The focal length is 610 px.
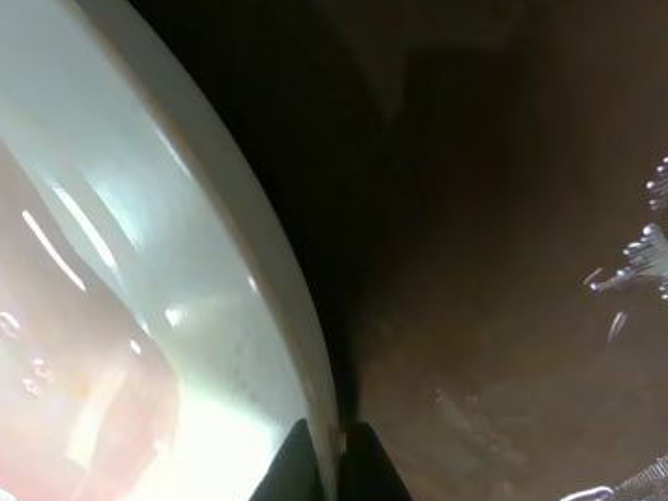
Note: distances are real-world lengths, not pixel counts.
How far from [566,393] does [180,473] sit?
0.269 ft

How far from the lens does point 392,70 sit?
7.4cm

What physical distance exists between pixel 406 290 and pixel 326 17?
4.0 cm

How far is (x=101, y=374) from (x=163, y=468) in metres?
0.024

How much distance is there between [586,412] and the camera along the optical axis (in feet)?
0.290

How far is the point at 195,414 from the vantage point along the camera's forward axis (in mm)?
119

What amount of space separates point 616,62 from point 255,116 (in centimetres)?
4.6

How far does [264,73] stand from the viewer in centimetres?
8.0

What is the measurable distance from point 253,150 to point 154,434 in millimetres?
71

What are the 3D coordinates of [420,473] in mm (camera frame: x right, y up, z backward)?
(15, -38, -106)

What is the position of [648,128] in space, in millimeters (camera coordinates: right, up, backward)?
(35, 14, -67)

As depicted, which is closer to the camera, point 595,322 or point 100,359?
point 595,322

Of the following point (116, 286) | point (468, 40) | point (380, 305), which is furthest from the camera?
point (116, 286)

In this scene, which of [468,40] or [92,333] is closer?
[468,40]

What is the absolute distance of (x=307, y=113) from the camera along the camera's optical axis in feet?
0.265

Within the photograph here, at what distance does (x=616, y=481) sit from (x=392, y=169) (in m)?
0.058

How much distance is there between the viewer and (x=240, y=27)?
78 mm

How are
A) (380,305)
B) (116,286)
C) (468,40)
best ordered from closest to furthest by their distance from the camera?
(468,40)
(380,305)
(116,286)

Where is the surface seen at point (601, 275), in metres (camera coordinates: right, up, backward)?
(0.034, -0.003, -0.078)

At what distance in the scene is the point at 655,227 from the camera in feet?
0.237

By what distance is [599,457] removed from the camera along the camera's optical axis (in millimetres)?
91

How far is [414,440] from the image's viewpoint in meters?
0.103
